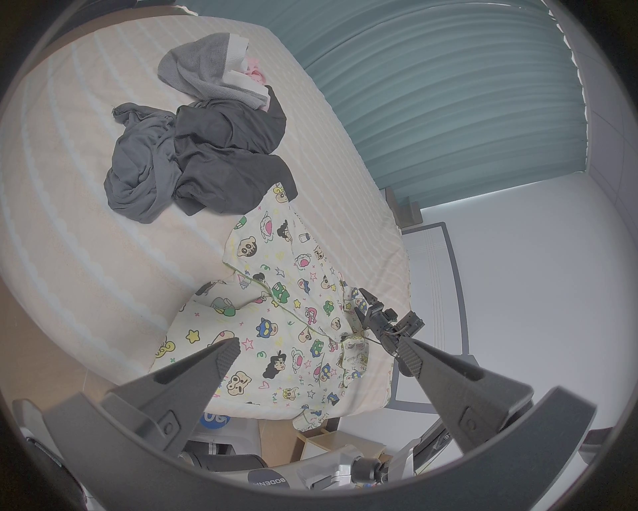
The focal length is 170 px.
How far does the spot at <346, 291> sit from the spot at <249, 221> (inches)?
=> 15 in
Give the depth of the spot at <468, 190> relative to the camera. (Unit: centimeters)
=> 131 cm
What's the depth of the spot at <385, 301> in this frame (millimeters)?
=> 803 mm
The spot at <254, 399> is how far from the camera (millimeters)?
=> 255 mm
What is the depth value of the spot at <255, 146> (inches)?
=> 12 in
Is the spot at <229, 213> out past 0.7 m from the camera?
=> nope
